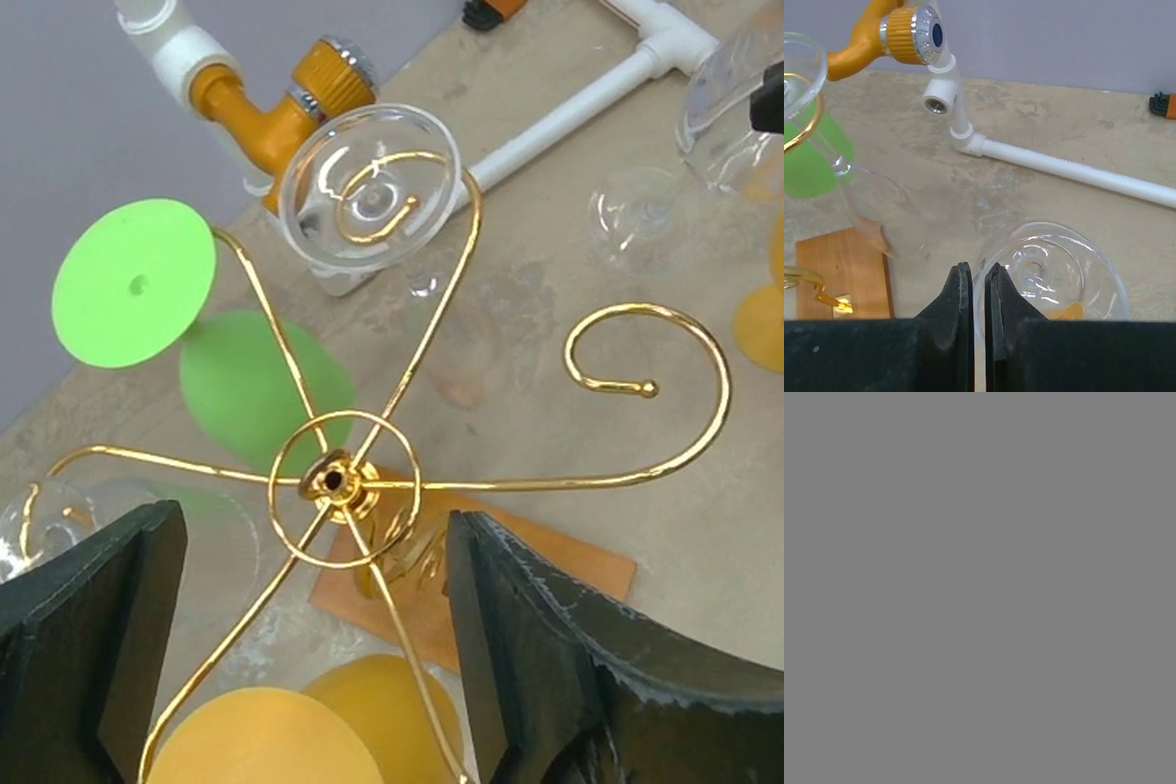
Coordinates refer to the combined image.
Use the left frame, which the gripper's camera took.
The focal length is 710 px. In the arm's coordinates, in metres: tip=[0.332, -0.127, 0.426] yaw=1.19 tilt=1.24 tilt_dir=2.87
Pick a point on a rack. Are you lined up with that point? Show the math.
Rack: pixel (332, 482)
Going straight down, the gripper lands at: (506, 630)
Offset right in the picture: about -0.025 m
Offset up in the picture: about 0.031 m
Picture right, in the arm's axes = (cos(yaw), sin(yaw)) = (cos(1.19), sin(1.19)) = (0.372, 0.928)
Picture up, in the arm's axes = (-sin(yaw), cos(yaw)) = (-0.928, 0.372)
Move = offset right * picture right + offset up * picture up = -0.025 * (0.372, 0.928) + 0.031 * (-0.928, 0.372) = (-0.038, -0.012) m
Target = tip + move = (0.332, -0.127) + (-0.038, -0.012) = (0.294, -0.139) m
Distance to move = sqrt((-0.038)^2 + (-0.012)^2) = 0.040 m
Lined up (within 0.02 m)? 0.040 >= 0.02, so no
